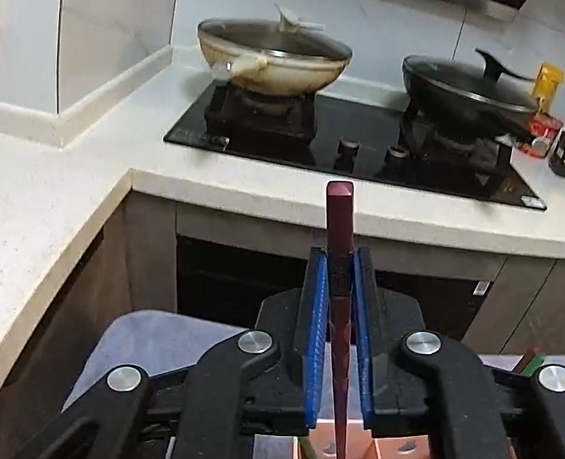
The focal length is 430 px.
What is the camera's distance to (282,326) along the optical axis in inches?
3.75

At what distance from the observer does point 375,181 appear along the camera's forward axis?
744 millimetres

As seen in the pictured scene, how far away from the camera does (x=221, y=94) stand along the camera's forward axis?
0.818 m

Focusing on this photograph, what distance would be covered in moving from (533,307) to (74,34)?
101.0 cm

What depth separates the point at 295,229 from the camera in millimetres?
694

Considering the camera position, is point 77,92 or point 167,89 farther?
point 167,89

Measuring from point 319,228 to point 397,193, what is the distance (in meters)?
0.158

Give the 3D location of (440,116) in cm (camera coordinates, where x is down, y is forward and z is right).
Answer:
(-22.3, 79.8, 31.7)

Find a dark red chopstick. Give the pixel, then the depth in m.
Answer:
(339, 253), 0.117 m

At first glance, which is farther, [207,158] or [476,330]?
[476,330]

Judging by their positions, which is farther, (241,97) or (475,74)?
(241,97)

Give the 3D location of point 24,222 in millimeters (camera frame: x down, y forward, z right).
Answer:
(7, 483, -335)

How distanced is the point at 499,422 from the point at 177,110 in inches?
34.68

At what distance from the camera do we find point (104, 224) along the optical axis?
58.1 cm

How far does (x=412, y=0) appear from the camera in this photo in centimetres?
96.5

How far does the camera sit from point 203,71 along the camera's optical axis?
109.6 cm

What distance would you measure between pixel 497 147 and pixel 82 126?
0.914m

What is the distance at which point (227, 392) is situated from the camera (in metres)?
0.072
